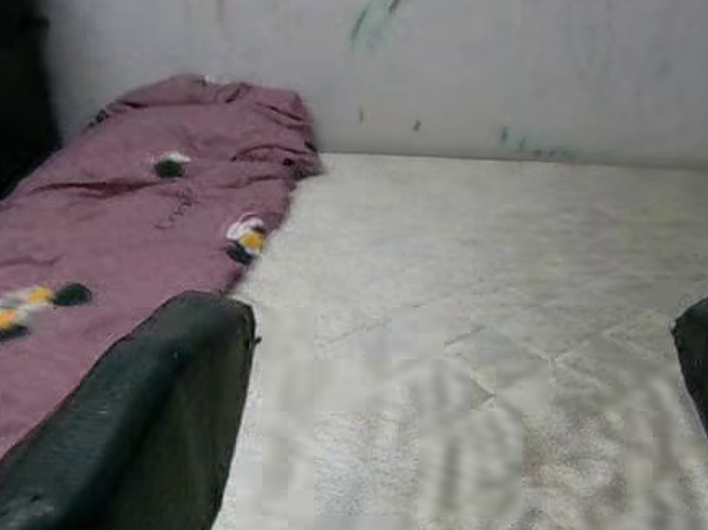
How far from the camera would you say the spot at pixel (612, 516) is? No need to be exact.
around 0.56 m
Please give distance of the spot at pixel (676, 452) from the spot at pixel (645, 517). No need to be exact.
around 0.10 m
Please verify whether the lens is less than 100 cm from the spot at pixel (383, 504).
yes
